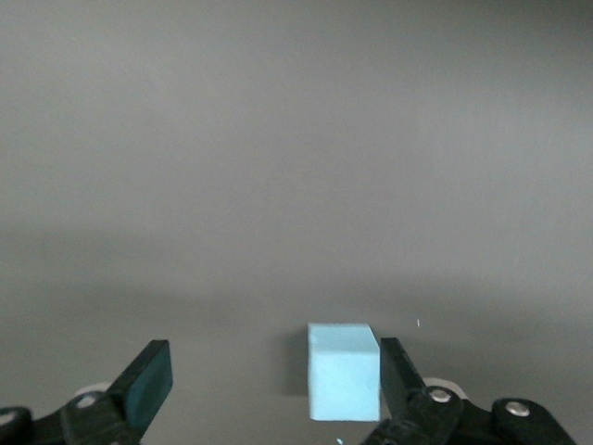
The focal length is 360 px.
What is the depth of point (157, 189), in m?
0.336
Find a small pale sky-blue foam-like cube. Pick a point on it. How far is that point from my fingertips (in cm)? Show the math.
Where the fingertips would meet: at (276, 362), depth ≈ 16.4 cm
Small pale sky-blue foam-like cube: at (345, 372), depth ≈ 29.8 cm
Forward = object depth − fingertip depth = 29.8 − 16.4 = 13.4 cm
Right of the fingertips ≈ 4.8 cm
Down from the fingertips ≈ 5.9 cm
Total distance = √(forward² + right² + down²) = √(13.4² + 4.8² + 5.9²) = 15.4 cm
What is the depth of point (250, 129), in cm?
32.8
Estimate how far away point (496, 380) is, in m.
0.358
